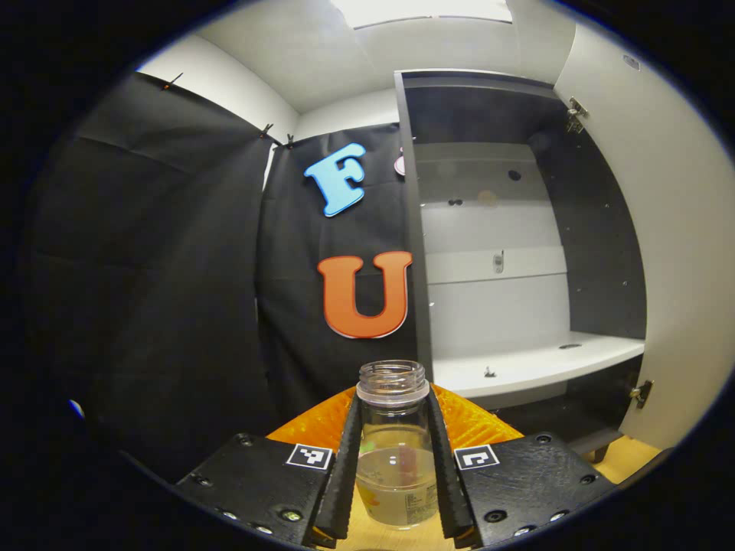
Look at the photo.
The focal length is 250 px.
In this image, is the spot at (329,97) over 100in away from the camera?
no

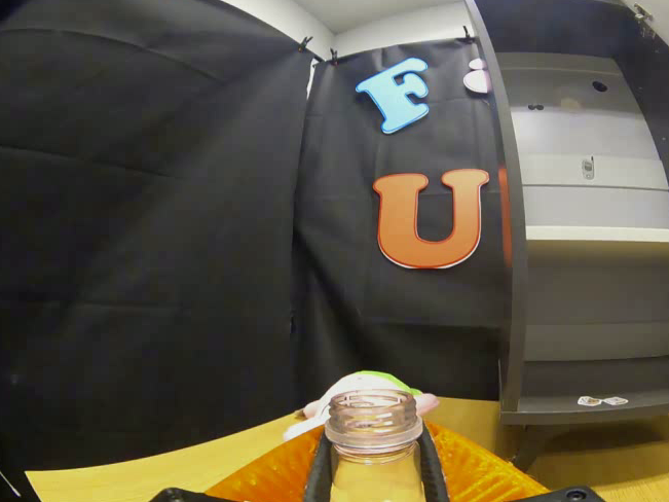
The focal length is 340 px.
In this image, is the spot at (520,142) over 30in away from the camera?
no

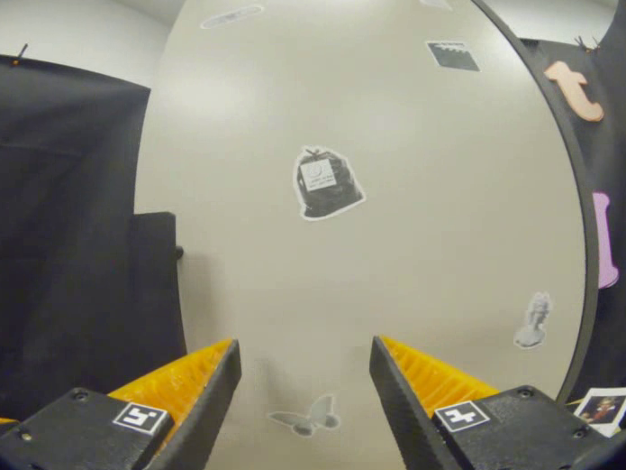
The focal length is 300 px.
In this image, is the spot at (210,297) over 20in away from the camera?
no

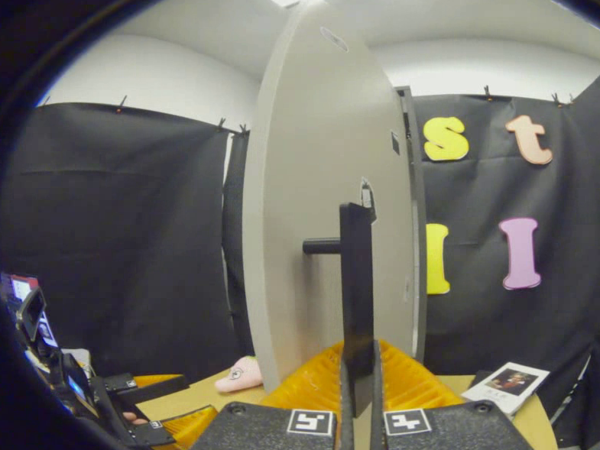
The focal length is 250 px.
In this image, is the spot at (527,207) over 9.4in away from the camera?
yes

